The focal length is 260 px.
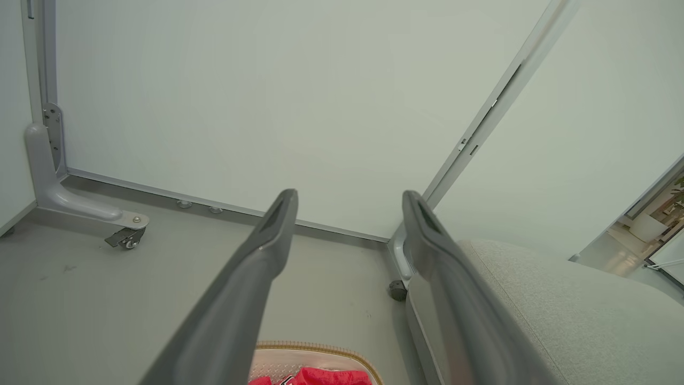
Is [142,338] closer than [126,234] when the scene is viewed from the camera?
Yes

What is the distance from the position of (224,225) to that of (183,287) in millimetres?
227

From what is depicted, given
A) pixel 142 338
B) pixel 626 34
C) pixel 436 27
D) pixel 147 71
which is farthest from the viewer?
pixel 626 34

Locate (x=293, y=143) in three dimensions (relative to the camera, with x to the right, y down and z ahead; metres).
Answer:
(-0.124, -0.105, 0.671)

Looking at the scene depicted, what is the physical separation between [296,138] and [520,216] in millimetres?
891

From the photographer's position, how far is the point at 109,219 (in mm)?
549

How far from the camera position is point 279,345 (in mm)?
416

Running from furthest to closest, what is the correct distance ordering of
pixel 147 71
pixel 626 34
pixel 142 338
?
1. pixel 626 34
2. pixel 147 71
3. pixel 142 338

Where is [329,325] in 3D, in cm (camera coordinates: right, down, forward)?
(-3.0, 35.3, 64.9)

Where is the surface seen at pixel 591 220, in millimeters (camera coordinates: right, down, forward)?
(1083, 156, 1091)

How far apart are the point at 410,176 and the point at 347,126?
26.1 cm

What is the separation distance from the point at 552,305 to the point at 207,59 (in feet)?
2.74

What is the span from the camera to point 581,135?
82.3cm

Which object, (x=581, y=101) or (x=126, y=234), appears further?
(x=581, y=101)

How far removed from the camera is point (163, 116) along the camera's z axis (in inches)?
22.72

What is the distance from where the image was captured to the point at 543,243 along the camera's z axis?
1.11 metres

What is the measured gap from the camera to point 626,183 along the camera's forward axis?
3.289 ft

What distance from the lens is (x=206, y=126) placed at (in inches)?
23.92

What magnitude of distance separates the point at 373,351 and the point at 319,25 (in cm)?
75.8

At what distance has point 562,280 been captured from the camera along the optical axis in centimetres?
56.3

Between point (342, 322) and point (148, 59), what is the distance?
742 millimetres

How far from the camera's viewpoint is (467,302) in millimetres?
62

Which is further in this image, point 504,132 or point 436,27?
point 504,132
